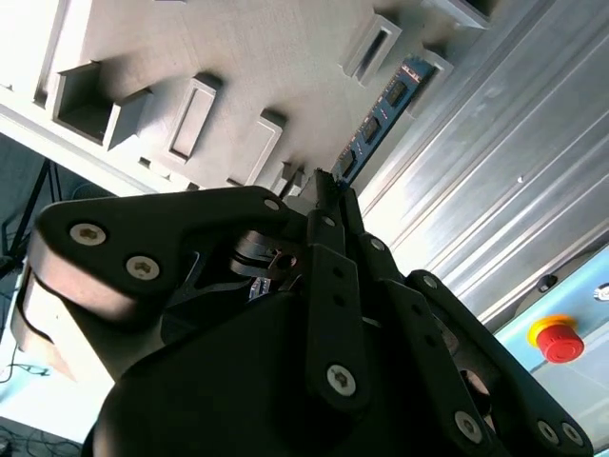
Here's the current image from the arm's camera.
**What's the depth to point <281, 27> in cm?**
22.4

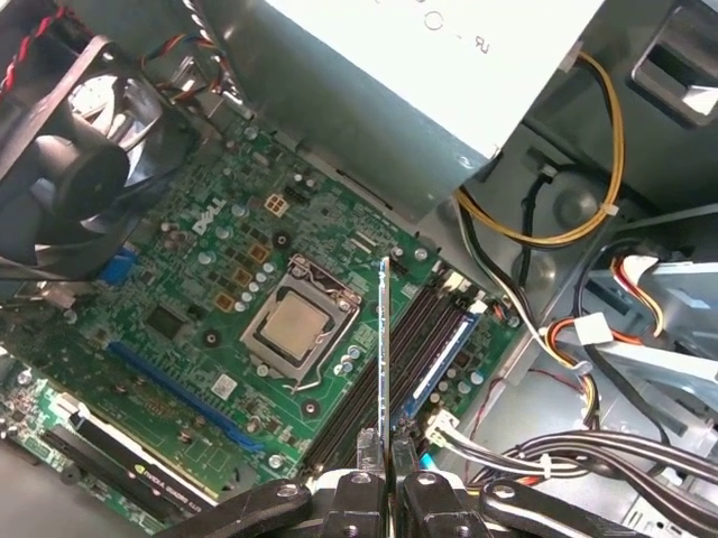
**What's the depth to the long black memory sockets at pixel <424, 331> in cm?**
27.4

